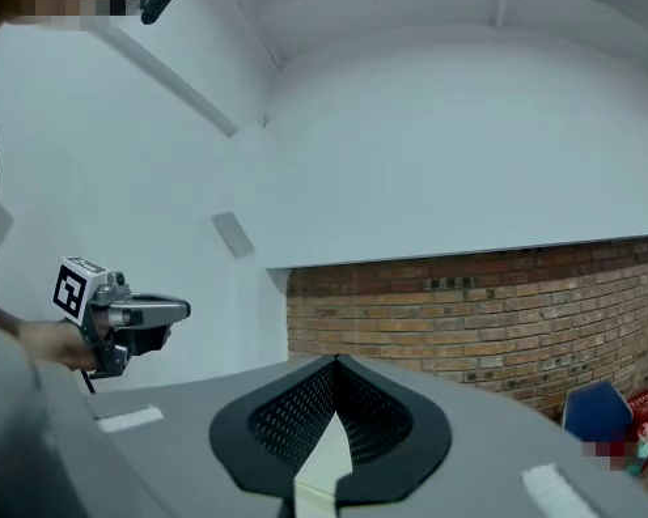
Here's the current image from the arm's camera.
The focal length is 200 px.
<question>depth from camera for the spot at pixel (248, 153)
Round it.</question>
<answer>88cm</answer>
<question>need distance the spot at pixel (174, 266) to the spot at pixel (178, 151)
Round it.</question>
<answer>50cm</answer>
<question>Give me the depth of the spot at pixel (173, 260). Round it.</question>
<answer>69cm</answer>
<question>Between the spot at pixel (431, 334) and the spot at pixel (173, 260), how far is it? Round it.</question>
<answer>109cm</answer>
<question>I need the actual distance from the spot at pixel (460, 277) to the spot at pixel (381, 347), not the on-screen one. Round it.</question>
<answer>46cm</answer>
<question>How far away does the spot at pixel (460, 277) sit from the point where this was shot? Round it.</question>
<answer>73cm</answer>
